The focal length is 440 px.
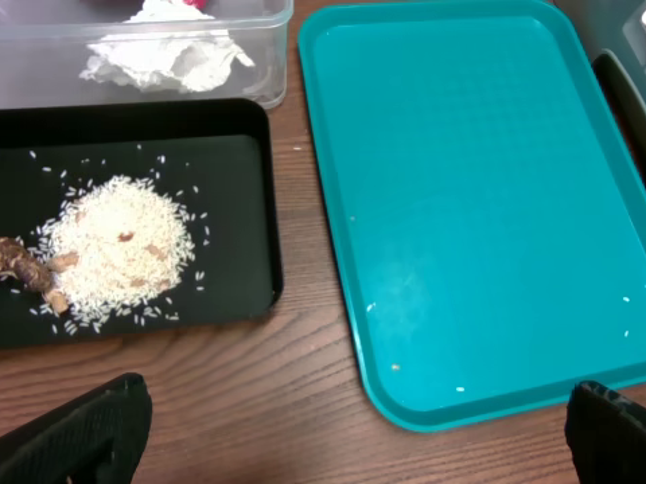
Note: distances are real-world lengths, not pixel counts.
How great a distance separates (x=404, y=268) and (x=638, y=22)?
33.5 centimetres

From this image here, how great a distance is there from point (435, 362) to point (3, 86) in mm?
408

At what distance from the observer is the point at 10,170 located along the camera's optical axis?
1.250 ft

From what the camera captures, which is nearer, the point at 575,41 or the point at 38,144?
the point at 38,144

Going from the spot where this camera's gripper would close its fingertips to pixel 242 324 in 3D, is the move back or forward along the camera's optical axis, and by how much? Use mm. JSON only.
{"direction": "forward", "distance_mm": 253}

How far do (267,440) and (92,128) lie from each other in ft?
0.944

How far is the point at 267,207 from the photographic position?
0.377 meters

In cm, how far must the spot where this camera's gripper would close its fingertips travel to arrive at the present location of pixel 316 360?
25.4

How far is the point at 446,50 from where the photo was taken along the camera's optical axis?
45.1cm

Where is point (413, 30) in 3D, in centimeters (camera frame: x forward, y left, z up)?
(45.8, -9.7, 22.6)

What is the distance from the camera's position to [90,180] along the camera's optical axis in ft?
1.248

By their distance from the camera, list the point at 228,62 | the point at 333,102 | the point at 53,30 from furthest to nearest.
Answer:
1. the point at 333,102
2. the point at 228,62
3. the point at 53,30

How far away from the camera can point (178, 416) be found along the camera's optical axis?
0.324 m

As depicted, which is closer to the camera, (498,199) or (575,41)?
(498,199)

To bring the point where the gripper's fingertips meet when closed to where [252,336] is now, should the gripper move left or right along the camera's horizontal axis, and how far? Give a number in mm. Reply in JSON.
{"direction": "left", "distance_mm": 61}

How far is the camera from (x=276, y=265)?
13.91 inches

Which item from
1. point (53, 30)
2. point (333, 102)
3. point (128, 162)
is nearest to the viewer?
point (53, 30)

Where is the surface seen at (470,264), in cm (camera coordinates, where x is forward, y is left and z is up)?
(37.1, -12.8, -1.9)

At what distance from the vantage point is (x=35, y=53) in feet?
1.076

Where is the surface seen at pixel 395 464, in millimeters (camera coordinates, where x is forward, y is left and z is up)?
(318, -54, -165)

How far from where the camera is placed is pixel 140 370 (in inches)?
13.15

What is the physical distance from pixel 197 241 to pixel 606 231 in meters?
0.367

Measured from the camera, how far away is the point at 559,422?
32.9 cm

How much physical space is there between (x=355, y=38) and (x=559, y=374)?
1.223 ft

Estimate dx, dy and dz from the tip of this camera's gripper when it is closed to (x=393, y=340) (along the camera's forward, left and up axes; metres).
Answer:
(0.251, -0.050, -0.045)

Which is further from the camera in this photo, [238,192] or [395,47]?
[395,47]

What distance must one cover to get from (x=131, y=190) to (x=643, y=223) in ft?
1.512
